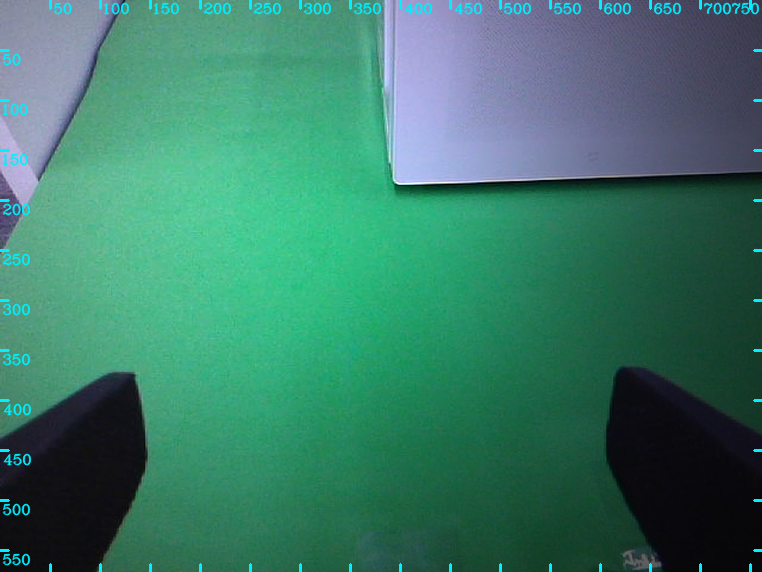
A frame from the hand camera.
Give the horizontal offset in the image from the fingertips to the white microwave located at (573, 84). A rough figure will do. 16 centimetres to the right.
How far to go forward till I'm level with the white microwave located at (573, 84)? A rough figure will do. 38 centimetres.
